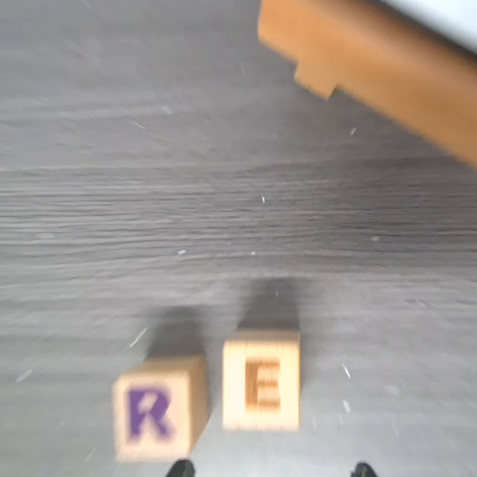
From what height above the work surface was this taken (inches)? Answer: The camera is at 7.4 in.
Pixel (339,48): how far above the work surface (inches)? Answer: Its height is 2.4 in.
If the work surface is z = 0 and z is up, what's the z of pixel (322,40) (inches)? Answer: Its height is 2.4 in.
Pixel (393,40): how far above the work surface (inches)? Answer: It's 2.5 in up.
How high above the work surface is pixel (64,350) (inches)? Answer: It's 0.0 in up.
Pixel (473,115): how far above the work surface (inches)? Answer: It's 2.3 in up.
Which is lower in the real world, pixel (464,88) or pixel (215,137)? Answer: Pixel (215,137) is lower.
